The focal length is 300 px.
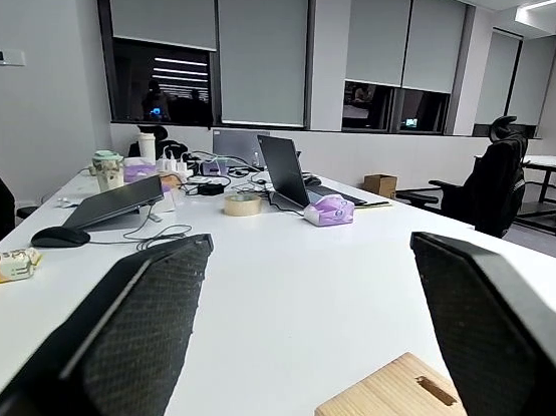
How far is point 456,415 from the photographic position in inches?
10.02

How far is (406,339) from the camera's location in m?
0.381

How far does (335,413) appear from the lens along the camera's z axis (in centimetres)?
26.0

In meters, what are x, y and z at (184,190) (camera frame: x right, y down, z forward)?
(-0.349, -0.062, 1.177)

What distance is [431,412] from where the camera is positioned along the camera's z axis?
0.257 metres

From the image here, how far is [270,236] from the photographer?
74.9 cm

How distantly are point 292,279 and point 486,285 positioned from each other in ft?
1.608

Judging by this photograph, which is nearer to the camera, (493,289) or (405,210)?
(493,289)

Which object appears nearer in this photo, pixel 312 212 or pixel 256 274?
pixel 256 274

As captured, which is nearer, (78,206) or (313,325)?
(313,325)

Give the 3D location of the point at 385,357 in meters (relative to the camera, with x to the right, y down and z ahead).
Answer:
(0.130, 0.181, 0.352)

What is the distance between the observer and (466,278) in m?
0.065

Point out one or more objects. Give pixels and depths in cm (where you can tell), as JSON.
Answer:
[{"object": "tape roll", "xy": [242, 204], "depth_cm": 90.0}, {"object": "laptop", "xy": [284, 170], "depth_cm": 104.8}, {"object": "dark window", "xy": [162, 82]}]

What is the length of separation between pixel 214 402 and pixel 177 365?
26.8 cm

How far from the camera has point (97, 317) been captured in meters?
0.056

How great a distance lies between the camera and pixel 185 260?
8.2 centimetres

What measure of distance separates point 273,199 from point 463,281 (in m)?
1.026

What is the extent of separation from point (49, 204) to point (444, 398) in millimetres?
1076
